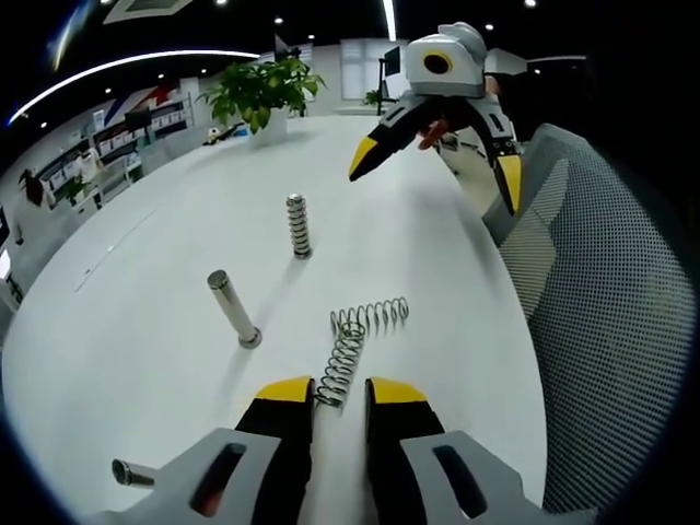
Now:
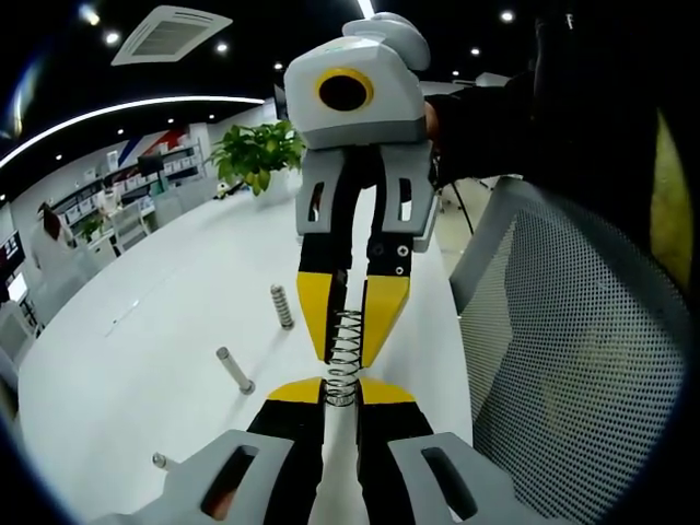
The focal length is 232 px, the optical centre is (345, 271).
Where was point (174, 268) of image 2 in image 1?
[158, 207]
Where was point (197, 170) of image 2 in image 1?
[186, 124]
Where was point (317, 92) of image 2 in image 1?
moved
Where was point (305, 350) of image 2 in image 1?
[330, 283]
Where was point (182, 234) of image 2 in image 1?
[169, 177]
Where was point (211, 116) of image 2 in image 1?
[203, 70]
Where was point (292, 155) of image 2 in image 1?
[296, 94]
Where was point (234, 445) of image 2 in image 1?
on the gripper
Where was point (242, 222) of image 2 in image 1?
[236, 159]
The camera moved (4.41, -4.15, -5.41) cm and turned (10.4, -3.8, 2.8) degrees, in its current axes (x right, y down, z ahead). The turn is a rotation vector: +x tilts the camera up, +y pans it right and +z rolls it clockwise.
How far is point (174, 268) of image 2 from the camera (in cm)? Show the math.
Match in image 1: (158, 207)
Lens distortion: too large to triangulate
Depth ≈ 45.5 cm
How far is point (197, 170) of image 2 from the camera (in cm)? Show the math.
Match in image 1: (186, 124)
Lens distortion: too large to triangulate
Depth ≈ 487.3 cm
